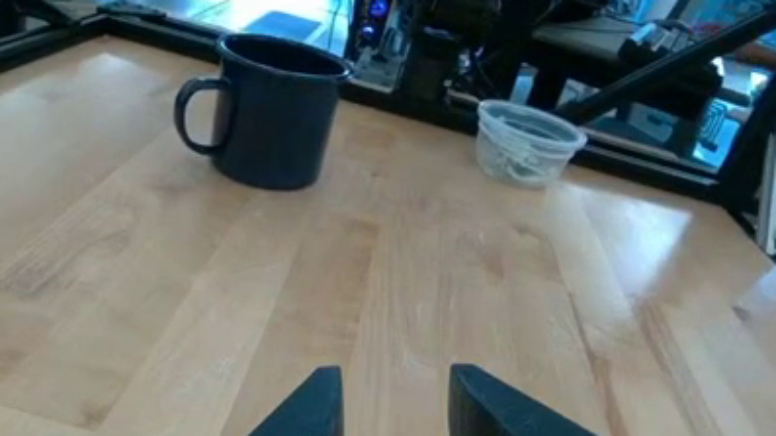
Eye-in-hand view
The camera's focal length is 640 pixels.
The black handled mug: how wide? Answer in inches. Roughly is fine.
The width of the black handled mug is 4 in.
